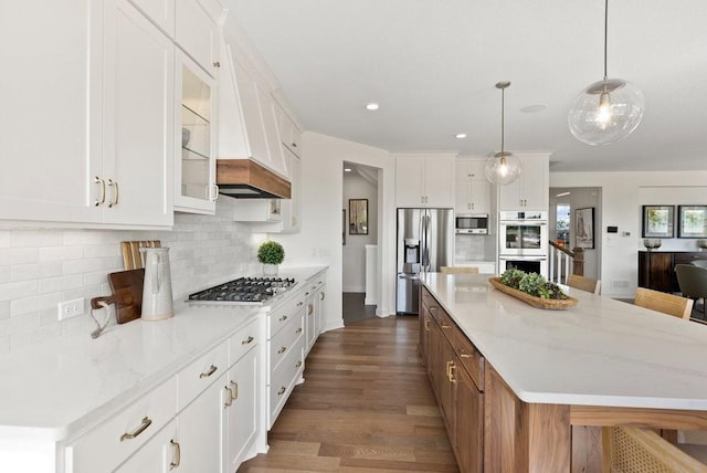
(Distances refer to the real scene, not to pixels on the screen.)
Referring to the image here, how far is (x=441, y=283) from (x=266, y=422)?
5.80 ft

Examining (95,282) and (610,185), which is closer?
(95,282)

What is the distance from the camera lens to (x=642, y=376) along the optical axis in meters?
1.03

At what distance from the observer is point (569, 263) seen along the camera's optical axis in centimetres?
666

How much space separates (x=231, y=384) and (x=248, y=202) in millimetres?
1778

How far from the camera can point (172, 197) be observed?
1549 millimetres

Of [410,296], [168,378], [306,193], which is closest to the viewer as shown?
[168,378]

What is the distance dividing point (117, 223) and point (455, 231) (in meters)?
5.10

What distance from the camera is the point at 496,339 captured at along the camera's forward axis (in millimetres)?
1389

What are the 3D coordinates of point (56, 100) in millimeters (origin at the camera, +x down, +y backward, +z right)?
(-410, -985, -892)

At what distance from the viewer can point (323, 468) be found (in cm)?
187

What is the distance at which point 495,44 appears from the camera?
2.27 metres

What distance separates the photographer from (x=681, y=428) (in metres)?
0.96

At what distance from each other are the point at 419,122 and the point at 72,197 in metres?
3.54

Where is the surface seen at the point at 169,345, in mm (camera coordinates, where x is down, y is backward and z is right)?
(428, -1290, -724)

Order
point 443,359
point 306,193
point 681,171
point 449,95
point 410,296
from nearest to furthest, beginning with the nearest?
point 443,359 → point 449,95 → point 306,193 → point 410,296 → point 681,171

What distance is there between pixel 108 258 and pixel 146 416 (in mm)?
921

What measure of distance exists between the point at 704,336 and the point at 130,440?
222 centimetres

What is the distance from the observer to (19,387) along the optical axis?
92 cm

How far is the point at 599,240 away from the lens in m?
6.99

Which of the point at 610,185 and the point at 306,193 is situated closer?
the point at 306,193

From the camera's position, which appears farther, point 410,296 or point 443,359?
point 410,296

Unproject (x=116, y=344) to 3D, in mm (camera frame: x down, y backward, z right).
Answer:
(424, -1291, -934)
